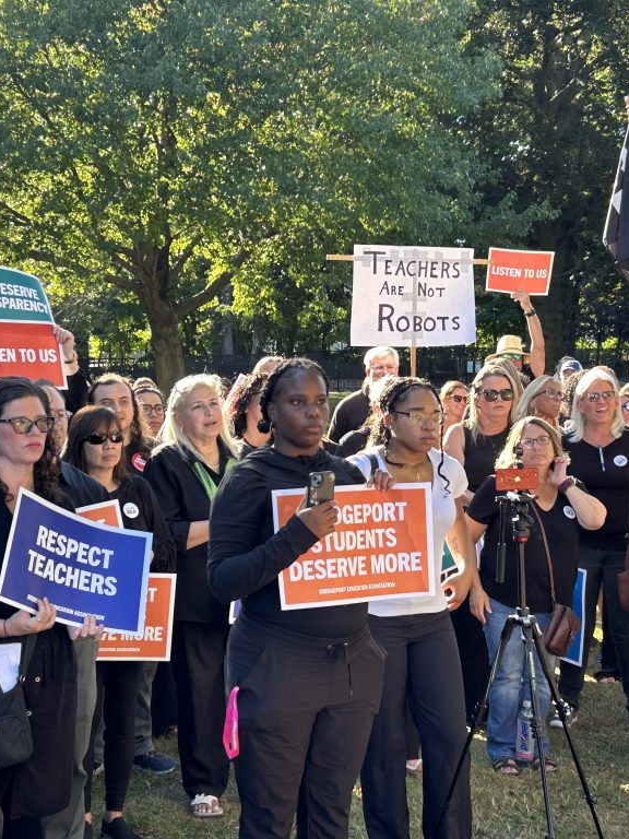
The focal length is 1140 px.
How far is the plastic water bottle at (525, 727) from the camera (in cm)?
655.1
